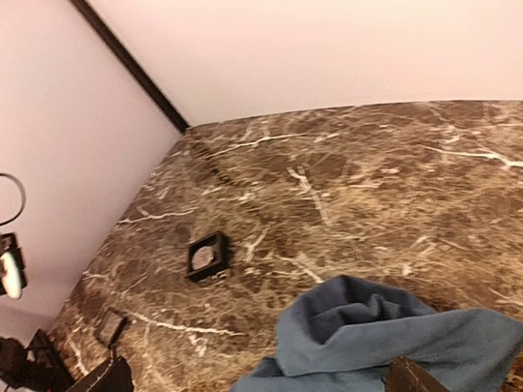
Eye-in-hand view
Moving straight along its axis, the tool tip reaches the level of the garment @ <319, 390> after 8.4 cm.
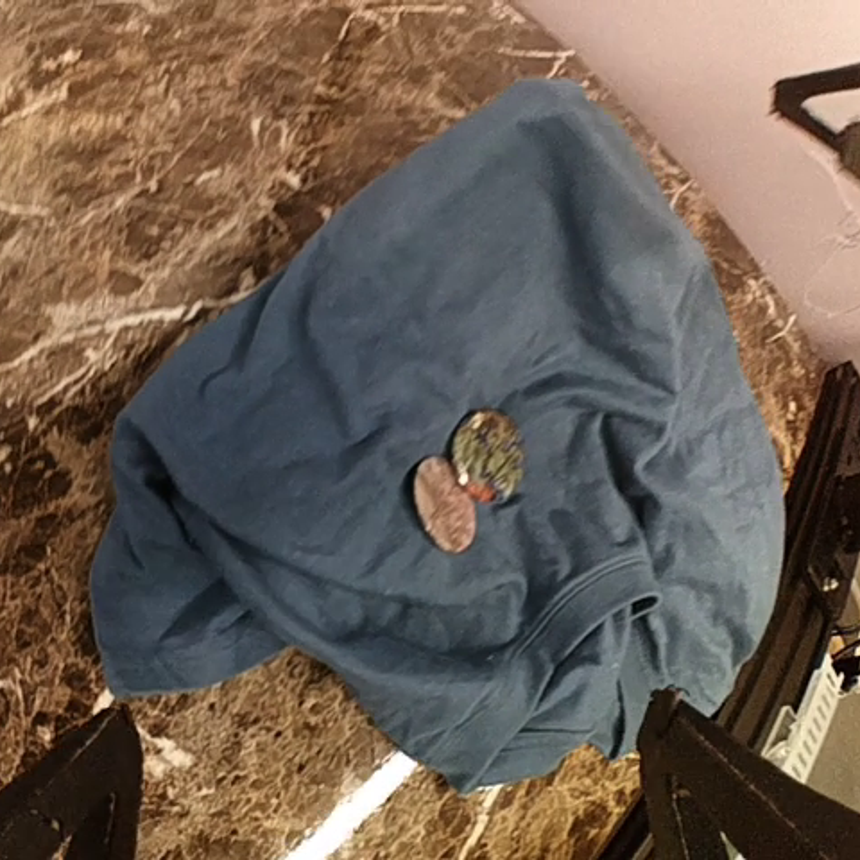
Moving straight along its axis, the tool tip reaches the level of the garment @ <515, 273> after 19.3 cm.
